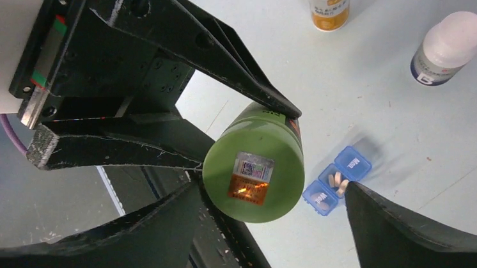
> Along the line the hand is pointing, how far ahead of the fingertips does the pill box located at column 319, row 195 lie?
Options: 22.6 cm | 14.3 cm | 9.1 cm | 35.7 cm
9.1 cm
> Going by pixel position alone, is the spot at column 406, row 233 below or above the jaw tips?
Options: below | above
below
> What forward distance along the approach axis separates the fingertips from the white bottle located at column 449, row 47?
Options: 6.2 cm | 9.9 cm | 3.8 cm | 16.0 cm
16.0 cm
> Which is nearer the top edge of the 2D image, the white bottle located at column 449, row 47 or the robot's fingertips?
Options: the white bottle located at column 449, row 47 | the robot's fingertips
the white bottle located at column 449, row 47
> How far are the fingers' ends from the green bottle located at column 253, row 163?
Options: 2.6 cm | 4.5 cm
2.6 cm
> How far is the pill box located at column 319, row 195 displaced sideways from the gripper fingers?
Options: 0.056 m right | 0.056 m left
0.056 m right
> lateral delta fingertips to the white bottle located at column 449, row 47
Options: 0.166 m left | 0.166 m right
0.166 m right
